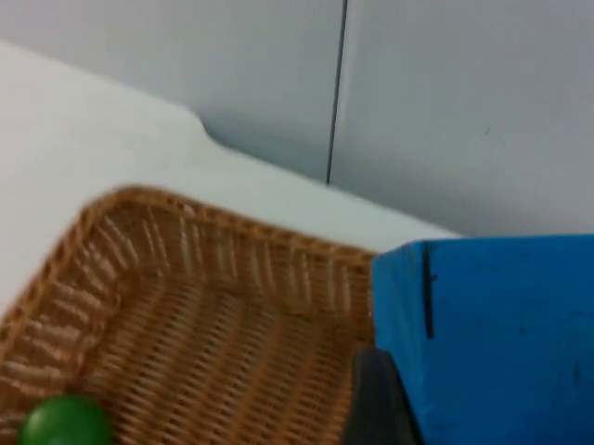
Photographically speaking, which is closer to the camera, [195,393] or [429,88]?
[195,393]

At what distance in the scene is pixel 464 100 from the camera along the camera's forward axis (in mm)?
374

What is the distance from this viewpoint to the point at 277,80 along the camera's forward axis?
1.405 ft

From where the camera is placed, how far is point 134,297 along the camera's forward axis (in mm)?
366

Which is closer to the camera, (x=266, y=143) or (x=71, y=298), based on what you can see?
(x=71, y=298)

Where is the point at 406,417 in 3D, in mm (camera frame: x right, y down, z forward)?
(17, 27, 86)

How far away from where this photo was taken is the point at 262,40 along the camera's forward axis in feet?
1.330

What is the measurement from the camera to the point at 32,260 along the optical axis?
38.7 cm

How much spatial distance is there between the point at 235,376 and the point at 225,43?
0.245 m

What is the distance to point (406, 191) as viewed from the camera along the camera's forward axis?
1.529ft

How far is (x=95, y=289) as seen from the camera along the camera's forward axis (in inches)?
13.77

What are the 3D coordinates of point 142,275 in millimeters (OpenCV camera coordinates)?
(-101, 25, 373)

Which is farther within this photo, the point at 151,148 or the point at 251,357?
the point at 151,148

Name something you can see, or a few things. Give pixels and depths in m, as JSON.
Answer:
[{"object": "green ball", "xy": [63, 423], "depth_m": 0.290}, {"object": "basket", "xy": [187, 305], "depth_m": 0.364}, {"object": "blue block", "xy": [492, 334], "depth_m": 0.081}]

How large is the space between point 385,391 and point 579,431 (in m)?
0.029

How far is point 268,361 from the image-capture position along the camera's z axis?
339 mm

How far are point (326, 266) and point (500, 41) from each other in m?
0.166

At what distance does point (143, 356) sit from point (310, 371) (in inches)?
3.95
